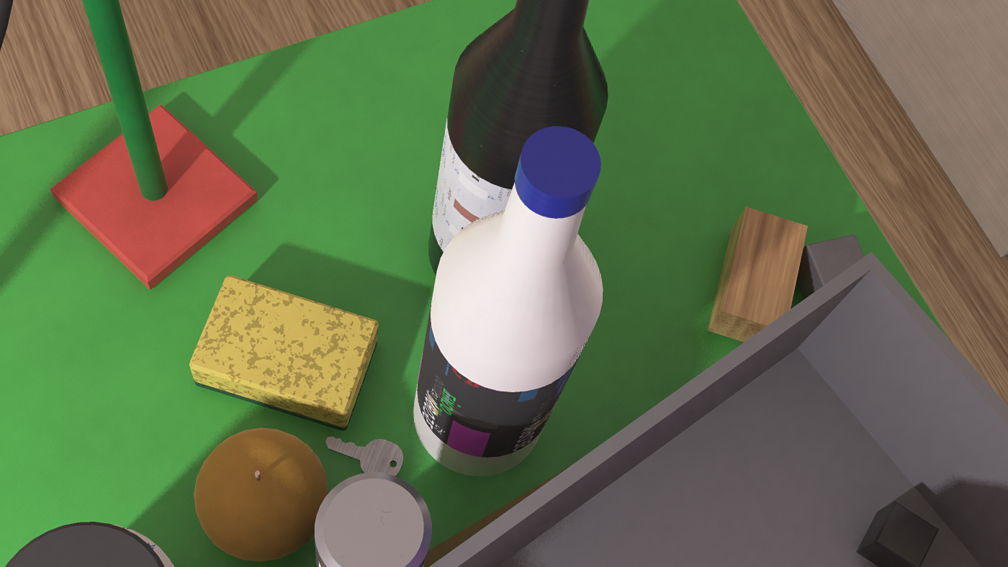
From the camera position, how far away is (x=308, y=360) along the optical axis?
70.3cm

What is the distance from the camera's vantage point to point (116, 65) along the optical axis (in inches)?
24.38

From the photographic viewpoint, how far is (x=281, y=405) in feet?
2.33

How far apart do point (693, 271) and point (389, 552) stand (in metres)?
0.31

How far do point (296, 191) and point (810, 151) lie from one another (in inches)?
13.33

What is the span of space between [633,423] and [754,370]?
0.12 m

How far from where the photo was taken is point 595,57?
0.59 m

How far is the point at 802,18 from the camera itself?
1.85 metres

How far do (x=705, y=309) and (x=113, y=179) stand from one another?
368mm

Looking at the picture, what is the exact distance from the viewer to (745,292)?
0.75 meters

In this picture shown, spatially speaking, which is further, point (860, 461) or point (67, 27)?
point (67, 27)

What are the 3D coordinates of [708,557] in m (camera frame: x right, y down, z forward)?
(0.116, 0.155, 0.713)

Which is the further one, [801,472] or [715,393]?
[801,472]

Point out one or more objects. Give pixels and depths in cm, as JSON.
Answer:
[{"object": "sponge", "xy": [284, 352], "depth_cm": 70.3}, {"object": "bottle", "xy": [511, 313], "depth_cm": 53.1}]

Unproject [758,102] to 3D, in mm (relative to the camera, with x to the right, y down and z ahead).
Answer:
(171, -122, 848)

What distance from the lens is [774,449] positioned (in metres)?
0.74

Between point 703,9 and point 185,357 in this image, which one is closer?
point 185,357

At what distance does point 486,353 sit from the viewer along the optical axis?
1.806 ft
